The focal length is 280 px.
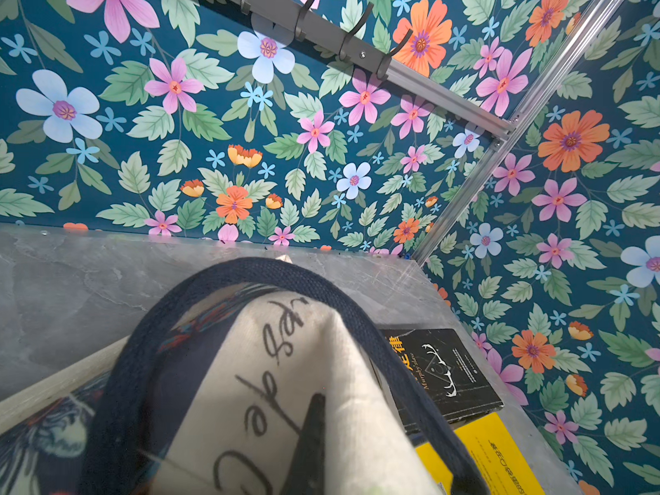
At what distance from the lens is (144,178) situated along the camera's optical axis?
0.482 metres

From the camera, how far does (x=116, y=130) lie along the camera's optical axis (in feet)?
1.408

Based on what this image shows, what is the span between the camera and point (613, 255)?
520 mm

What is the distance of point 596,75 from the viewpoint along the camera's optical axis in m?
0.560

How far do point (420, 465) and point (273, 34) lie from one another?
1.691 feet

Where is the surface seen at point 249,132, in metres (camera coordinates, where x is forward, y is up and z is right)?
(0.499, 0.193, -0.144)

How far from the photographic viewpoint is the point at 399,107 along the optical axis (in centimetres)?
56.9

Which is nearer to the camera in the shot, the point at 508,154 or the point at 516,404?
the point at 516,404

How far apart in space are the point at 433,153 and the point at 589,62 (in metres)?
0.336

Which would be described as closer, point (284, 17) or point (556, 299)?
point (284, 17)

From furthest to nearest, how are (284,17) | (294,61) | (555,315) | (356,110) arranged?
(555,315) → (356,110) → (294,61) → (284,17)

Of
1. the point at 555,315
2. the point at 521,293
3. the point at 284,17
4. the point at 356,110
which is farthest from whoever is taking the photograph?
the point at 521,293

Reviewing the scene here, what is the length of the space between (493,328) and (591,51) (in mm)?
605

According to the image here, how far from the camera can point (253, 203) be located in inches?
22.98

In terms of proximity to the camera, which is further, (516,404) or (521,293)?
(521,293)

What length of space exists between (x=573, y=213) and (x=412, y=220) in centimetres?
35.1

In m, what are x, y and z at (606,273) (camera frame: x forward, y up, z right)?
(0.527, -0.047, 0.533)

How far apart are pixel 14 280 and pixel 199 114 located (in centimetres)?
33.4

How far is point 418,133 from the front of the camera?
24.49 inches

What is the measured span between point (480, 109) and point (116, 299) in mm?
756

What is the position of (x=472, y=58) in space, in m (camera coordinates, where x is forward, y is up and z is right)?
(0.536, 0.343, 0.277)

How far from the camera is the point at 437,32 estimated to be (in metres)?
0.484

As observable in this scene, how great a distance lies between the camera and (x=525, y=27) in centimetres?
53.2
